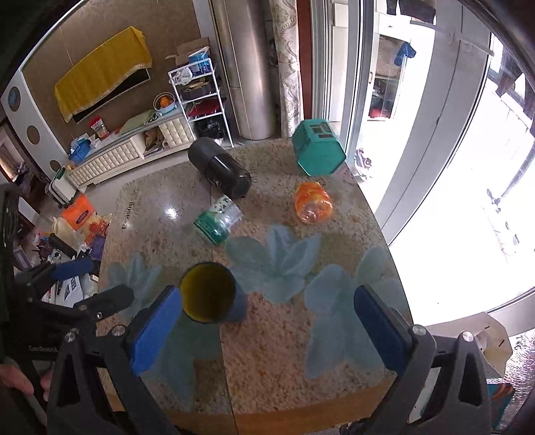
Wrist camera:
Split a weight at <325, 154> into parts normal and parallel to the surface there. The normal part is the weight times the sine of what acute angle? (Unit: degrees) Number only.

0

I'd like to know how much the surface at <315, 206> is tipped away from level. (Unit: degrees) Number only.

80

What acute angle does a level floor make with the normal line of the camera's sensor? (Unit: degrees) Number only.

56

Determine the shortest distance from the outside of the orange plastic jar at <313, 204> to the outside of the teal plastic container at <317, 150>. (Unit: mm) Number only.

69

